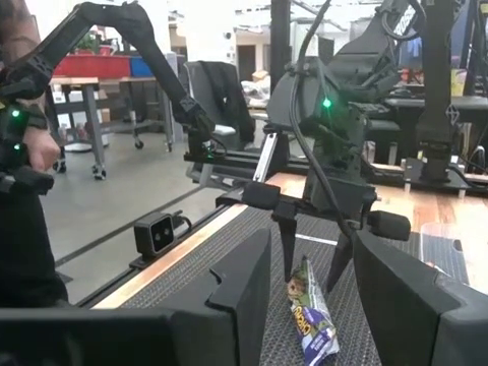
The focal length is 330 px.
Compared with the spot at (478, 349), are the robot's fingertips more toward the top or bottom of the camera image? top
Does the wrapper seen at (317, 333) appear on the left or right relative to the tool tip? right
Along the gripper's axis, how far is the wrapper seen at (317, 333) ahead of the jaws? 13.4 cm
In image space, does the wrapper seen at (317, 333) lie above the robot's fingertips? no
